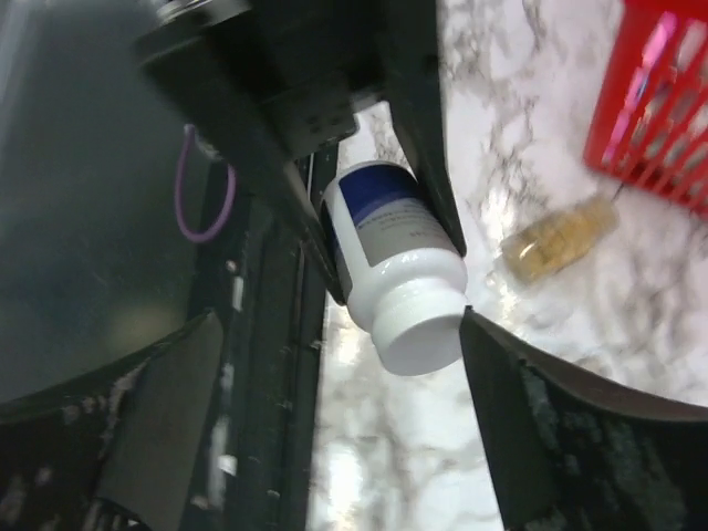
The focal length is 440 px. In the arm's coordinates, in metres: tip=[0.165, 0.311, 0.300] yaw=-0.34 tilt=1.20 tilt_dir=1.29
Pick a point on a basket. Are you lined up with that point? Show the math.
Basket: pixel (647, 137)
Going straight down, the gripper lands at: (396, 382)
Offset right in the image ≈ 0.204 m
Offset up in the image ≈ 0.164 m
Image right, in the arm's axes = (cos(yaw), sin(yaw)) = (cos(-0.34), sin(-0.34)) = (0.943, -0.333)
Image up, in the arm's axes = (-sin(yaw), cos(yaw)) = (0.333, 0.943)
Move = offset right × image right + offset up × image up = 0.204 × (0.943, -0.333) + 0.164 × (0.333, 0.943) = (0.247, 0.087) m
Goal = tip + move = (0.165, 0.311) + (0.247, 0.087) = (0.412, 0.398) m
Distance to move = √(0.247² + 0.087²) = 0.262 m
Lined up (within 0.02 m)? 0.262 ≥ 0.02, so no
